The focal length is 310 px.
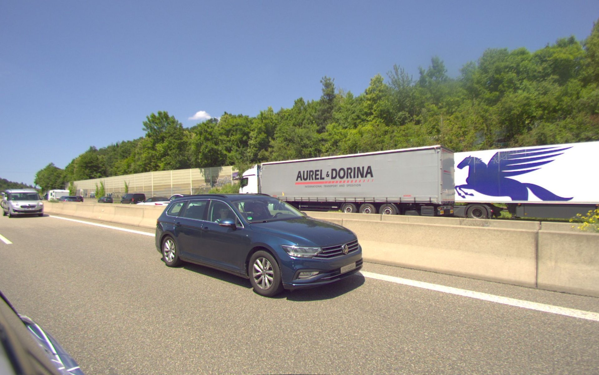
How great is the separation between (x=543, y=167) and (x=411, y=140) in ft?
73.7

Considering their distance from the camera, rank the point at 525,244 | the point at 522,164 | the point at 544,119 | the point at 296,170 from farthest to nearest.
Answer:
the point at 544,119 > the point at 296,170 > the point at 522,164 > the point at 525,244

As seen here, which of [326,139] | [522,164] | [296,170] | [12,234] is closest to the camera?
[12,234]

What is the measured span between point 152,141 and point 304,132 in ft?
128

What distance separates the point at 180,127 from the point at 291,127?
1059 inches

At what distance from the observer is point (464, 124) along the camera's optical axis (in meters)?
33.4

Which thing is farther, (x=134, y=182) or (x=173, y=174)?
(x=134, y=182)

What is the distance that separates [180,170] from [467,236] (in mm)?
61267

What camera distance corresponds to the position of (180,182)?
58174mm

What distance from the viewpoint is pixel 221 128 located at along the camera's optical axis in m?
62.9

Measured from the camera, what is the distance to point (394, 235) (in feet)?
20.1

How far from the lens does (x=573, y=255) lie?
14.4 feet

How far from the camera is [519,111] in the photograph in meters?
28.7

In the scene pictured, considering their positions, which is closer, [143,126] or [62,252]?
[62,252]

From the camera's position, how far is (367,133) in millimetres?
40870

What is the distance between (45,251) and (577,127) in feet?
117

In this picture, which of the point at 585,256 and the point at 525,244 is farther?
the point at 525,244

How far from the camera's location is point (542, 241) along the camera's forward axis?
469 cm

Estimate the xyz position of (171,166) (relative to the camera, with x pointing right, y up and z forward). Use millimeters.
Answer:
(-23946, 3762, 60577)

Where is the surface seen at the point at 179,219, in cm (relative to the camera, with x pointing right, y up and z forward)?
(-222, -63, 601)

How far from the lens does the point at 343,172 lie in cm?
1979

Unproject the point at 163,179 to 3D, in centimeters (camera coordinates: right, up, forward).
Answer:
(-2492, 123, 5897)

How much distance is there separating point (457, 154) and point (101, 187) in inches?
3279
